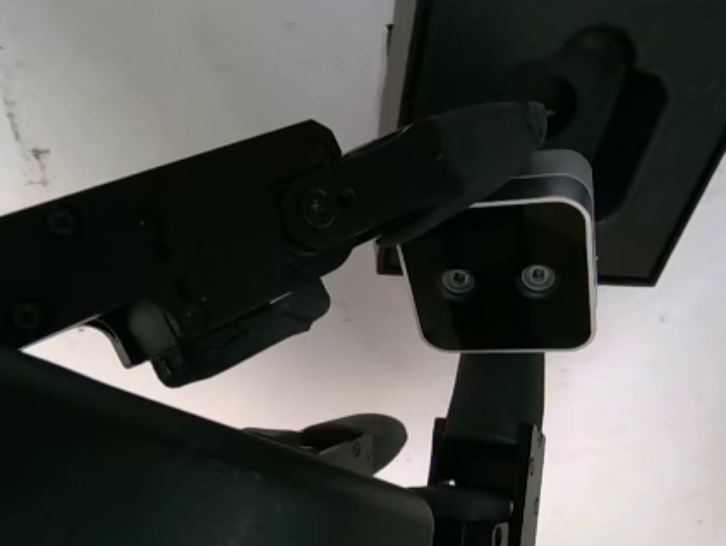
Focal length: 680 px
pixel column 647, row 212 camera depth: 18.1cm.
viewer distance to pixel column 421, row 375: 26.6cm.
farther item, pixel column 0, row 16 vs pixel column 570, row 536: Pixel column 570, row 536.
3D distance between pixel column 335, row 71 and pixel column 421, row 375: 12.5cm.
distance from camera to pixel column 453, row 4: 14.5cm.
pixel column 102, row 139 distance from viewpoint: 20.0cm.
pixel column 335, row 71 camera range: 19.4cm.
